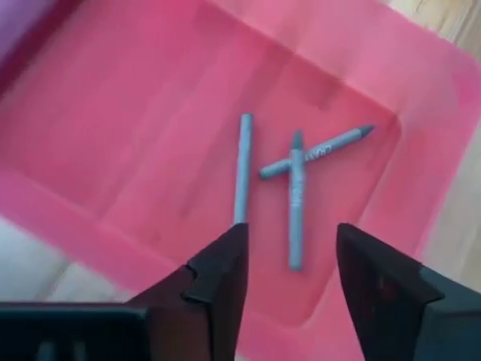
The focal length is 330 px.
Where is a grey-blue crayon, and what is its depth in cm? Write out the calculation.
Location: (297, 184)
Edge pixels: (295, 270), (297, 130)
Size in the image = √((297 - 295)² + (270 - 130)²) = 140 px
Physical size ≈ 9.4 cm
Distance from the camera = focal length × physical size / size in the image = 330 × 9.4 / 140 = 22.2 cm
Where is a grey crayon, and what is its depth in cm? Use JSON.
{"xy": [243, 174], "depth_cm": 21.3}
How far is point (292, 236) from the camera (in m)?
0.212
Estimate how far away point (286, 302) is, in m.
0.207
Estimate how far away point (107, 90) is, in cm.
21.5
